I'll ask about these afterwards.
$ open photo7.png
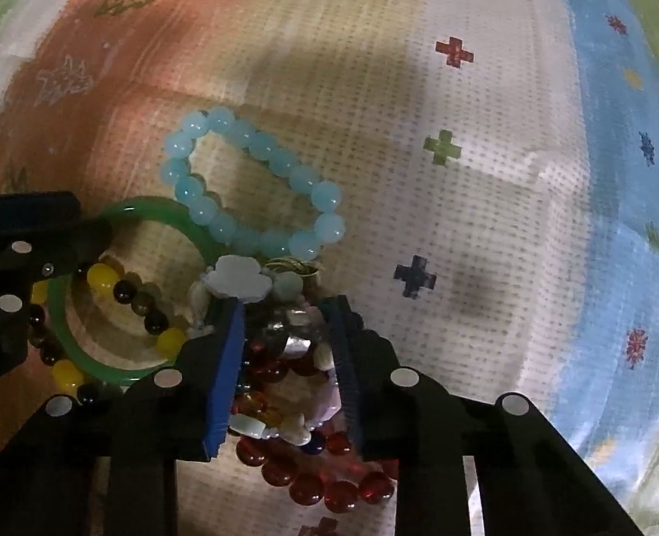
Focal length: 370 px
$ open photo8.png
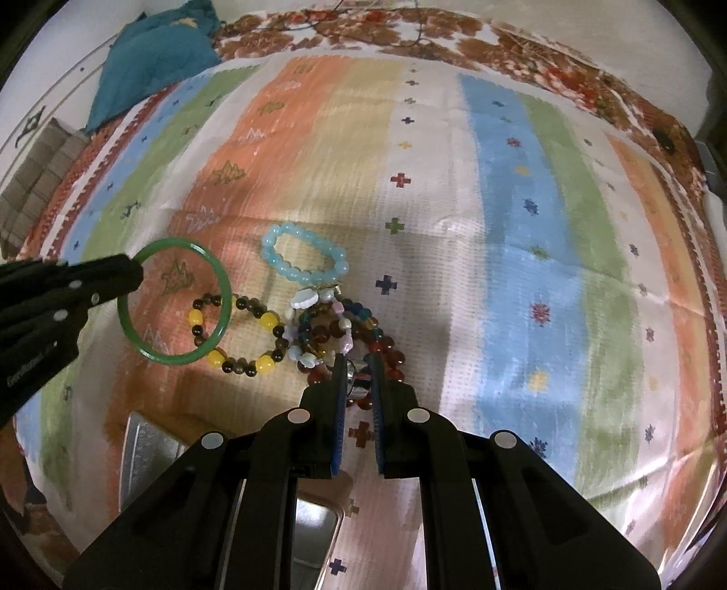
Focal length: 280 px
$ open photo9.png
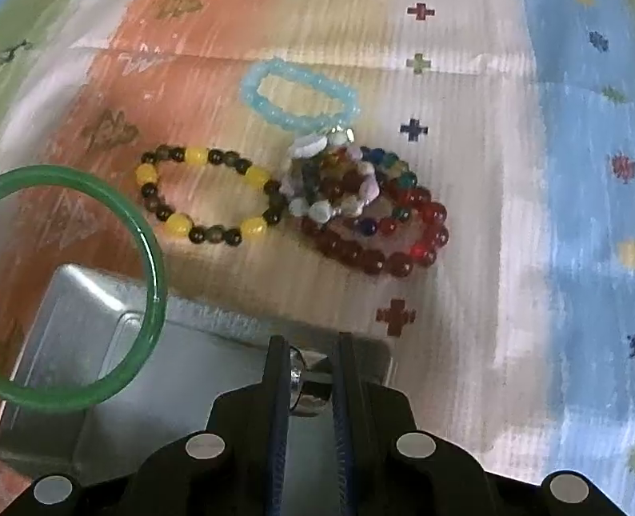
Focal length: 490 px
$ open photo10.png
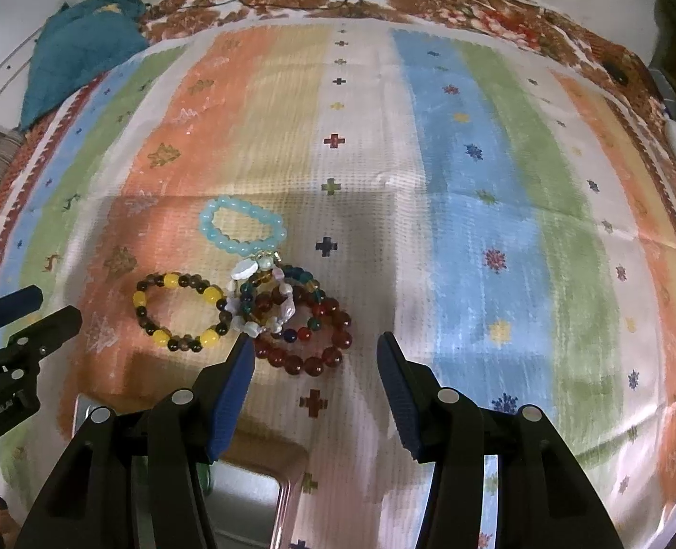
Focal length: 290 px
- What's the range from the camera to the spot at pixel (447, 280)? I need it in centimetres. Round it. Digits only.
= 21
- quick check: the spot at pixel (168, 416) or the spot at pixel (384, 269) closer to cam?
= spot at pixel (168, 416)
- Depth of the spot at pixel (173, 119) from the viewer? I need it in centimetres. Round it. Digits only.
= 29
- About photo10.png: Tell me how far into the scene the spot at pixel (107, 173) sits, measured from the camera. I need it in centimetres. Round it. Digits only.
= 26
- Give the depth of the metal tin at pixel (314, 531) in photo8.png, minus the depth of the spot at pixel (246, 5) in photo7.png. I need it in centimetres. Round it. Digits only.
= -5
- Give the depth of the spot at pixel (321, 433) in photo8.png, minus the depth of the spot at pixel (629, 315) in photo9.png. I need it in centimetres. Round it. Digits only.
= -15
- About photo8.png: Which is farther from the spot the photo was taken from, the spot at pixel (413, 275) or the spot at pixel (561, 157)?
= spot at pixel (561, 157)
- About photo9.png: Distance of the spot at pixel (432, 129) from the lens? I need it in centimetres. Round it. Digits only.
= 28
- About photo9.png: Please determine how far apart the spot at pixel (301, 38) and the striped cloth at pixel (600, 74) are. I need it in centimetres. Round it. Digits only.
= 21
